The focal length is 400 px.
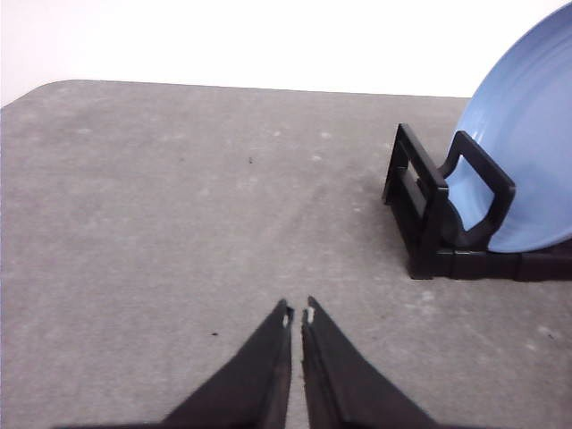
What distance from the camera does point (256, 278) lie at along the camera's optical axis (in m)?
0.30

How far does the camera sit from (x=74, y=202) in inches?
14.65

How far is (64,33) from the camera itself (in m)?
0.65

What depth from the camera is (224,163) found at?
1.504 feet

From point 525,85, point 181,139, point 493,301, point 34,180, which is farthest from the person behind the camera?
point 181,139

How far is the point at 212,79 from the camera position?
69.6 centimetres

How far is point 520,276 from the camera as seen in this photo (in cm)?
31.1

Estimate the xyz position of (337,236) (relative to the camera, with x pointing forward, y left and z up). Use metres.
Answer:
(0.351, -0.034, -0.019)

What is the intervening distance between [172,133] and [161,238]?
22.4cm

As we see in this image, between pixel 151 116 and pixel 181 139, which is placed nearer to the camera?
pixel 181 139

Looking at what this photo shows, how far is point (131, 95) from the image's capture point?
63.3 cm

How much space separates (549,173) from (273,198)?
23.3 centimetres

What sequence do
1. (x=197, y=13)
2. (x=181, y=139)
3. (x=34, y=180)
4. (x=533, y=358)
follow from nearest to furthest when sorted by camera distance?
(x=533, y=358) < (x=34, y=180) < (x=181, y=139) < (x=197, y=13)

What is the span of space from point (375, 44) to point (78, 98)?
18.56 inches

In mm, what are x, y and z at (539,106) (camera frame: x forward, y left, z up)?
(352, -209, 93)

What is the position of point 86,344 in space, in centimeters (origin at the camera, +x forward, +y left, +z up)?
(24.4, 12.6, -7.8)

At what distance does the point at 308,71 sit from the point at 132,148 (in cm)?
34.6

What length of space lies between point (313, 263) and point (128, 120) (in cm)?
37.1

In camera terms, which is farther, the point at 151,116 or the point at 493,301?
the point at 151,116

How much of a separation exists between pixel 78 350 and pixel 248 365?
0.20 metres

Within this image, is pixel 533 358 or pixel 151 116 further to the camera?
pixel 151 116

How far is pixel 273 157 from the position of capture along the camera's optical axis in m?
0.48

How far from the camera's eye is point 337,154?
495mm
